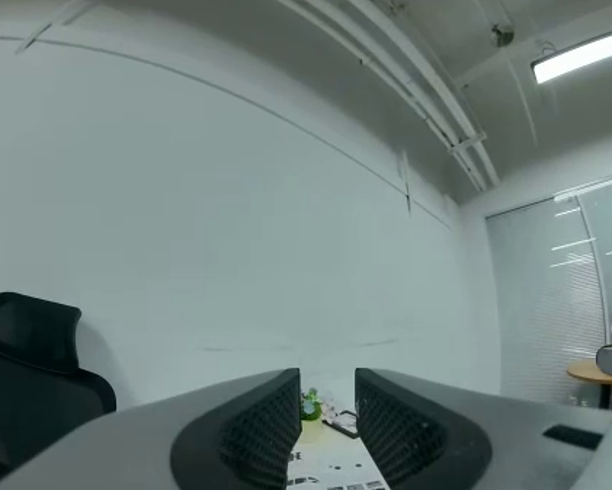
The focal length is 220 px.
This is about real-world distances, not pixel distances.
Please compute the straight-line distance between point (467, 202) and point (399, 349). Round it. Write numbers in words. Two hundred thirty-six centimetres.
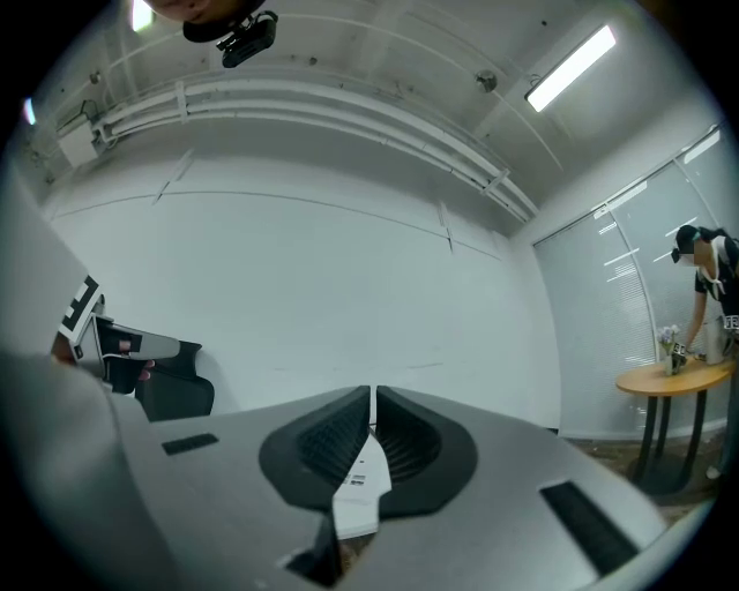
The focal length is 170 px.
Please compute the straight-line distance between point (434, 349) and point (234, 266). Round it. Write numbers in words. One hundred thirty-three centimetres.
